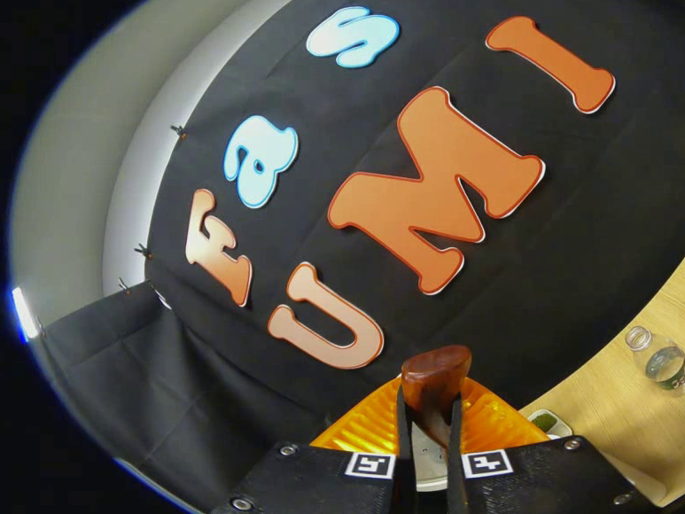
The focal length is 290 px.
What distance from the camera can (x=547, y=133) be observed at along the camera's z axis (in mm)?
379

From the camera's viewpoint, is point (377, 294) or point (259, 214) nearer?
point (377, 294)

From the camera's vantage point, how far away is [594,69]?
27.9 centimetres

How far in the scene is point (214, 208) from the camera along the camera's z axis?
743mm

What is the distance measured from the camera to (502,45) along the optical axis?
0.353 metres

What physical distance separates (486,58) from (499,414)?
2.085 ft

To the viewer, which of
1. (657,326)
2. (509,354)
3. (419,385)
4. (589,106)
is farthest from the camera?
(509,354)

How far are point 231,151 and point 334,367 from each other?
0.720m

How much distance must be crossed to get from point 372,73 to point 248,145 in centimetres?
35.7

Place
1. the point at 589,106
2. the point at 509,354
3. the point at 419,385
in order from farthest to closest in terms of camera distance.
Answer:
1. the point at 509,354
2. the point at 589,106
3. the point at 419,385

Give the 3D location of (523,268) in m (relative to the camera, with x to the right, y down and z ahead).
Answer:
(0.348, 0.028, 0.471)

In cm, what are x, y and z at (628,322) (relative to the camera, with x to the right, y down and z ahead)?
(64.3, 19.2, 38.8)

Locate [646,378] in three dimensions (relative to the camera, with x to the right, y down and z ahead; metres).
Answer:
(0.485, 0.259, 0.222)

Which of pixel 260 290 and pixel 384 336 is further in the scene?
pixel 260 290

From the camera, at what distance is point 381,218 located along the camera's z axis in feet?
1.808

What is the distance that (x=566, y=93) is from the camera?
33.3 cm

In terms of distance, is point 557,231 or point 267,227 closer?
point 557,231

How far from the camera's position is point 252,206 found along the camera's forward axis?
26.77 inches

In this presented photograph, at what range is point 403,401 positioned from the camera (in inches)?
3.98

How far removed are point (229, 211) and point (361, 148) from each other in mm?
403

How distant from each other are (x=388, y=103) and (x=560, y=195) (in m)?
0.400

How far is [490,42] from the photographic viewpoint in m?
0.360

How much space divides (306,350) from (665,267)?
965 mm
